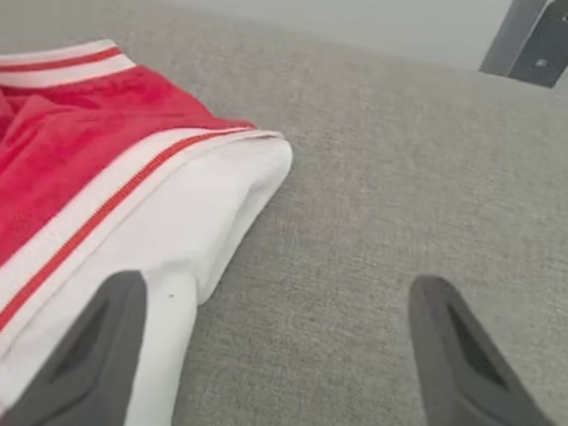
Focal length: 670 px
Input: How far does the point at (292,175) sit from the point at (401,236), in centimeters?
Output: around 5.1 cm
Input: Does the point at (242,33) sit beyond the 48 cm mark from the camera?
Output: no
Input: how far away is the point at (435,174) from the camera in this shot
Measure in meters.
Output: around 0.294 m
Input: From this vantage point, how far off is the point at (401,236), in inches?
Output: around 10.8 in
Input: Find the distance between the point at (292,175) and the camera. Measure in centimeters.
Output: around 28.0 cm
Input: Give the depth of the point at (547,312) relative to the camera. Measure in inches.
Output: around 10.6 in
